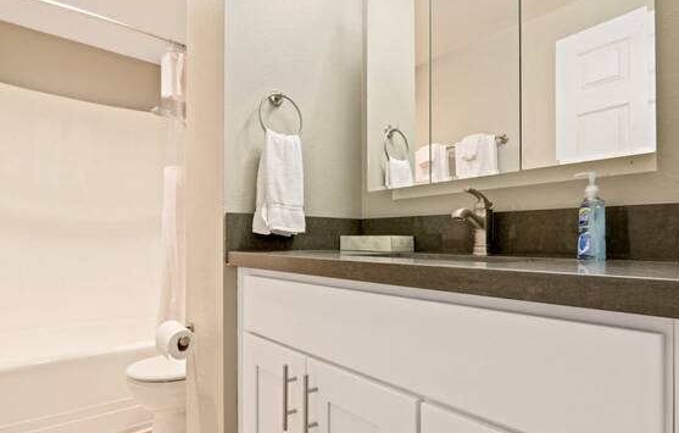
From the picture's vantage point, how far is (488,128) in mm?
1285

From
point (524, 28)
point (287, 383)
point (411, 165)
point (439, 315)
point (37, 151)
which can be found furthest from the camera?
point (37, 151)

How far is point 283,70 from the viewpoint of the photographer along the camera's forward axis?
1497 mm

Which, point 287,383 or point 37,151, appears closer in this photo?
point 287,383

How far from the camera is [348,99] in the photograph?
1688mm

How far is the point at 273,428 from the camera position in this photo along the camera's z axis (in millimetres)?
1095

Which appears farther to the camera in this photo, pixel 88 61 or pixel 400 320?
pixel 88 61

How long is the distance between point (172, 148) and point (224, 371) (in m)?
1.48

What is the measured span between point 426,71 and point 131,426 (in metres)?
2.14

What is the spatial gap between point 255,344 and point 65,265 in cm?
215

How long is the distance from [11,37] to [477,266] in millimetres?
3170

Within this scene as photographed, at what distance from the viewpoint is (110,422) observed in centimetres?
192

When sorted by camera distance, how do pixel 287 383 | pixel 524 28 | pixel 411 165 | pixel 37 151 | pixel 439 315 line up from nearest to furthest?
pixel 439 315
pixel 287 383
pixel 524 28
pixel 411 165
pixel 37 151

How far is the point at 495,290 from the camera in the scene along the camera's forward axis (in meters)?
0.61

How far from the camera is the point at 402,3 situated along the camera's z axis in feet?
5.12

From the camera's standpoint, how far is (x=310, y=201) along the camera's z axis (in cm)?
156

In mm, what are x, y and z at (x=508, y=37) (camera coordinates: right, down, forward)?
(501, -532, 1253)

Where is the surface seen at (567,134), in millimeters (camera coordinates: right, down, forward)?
(603, -216, 1119)

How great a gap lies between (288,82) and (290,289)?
82 cm

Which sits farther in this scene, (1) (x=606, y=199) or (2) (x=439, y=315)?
(1) (x=606, y=199)

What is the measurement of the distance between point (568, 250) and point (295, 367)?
763 millimetres

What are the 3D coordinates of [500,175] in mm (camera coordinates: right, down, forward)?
(481, -123, 1251)

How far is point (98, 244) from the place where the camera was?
9.15 ft
